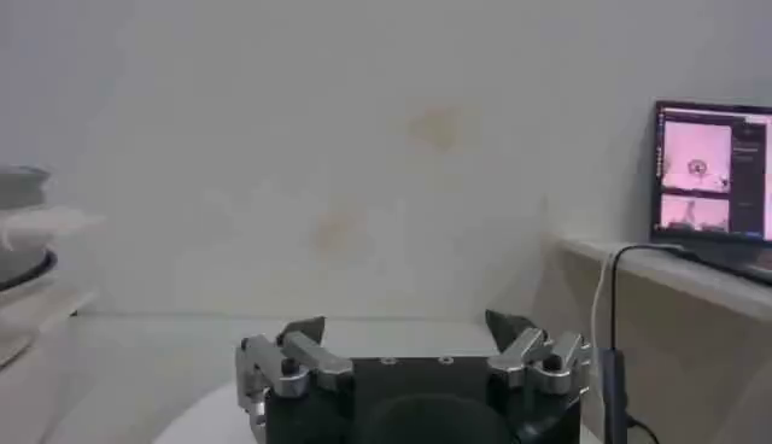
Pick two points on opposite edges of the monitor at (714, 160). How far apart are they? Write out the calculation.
Actual span ≈ 22.7 cm
Edge pixels: (711, 238), (717, 104)
Span in pixels = √((717 - 711)² + (238 - 104)²) = 134 px
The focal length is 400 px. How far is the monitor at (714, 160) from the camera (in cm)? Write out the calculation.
Depth = focal length · actual span / span in pixels = 400 · 22.7 / 134 = 67.8 cm
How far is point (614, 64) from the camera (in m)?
0.640
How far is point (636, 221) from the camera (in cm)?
69.0
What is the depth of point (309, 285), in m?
0.622
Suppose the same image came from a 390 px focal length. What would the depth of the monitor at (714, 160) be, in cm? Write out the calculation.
Depth = focal length · actual span / span in pixels = 390 · 22.7 / 134 = 66.1 cm
